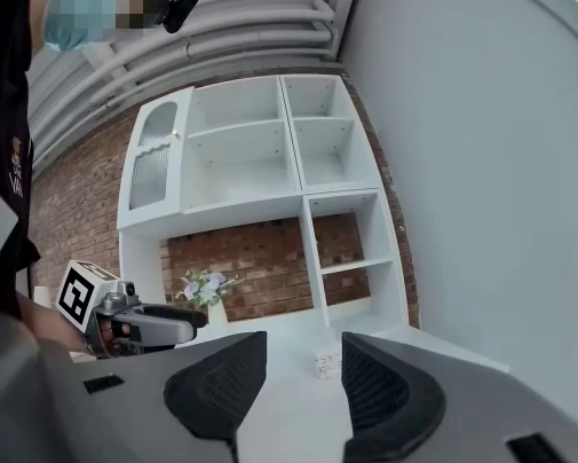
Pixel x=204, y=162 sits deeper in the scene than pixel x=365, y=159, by 14.9cm.
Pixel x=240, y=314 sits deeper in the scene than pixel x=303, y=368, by 37.7cm.
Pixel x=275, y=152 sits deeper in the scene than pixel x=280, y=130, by 14.8cm.
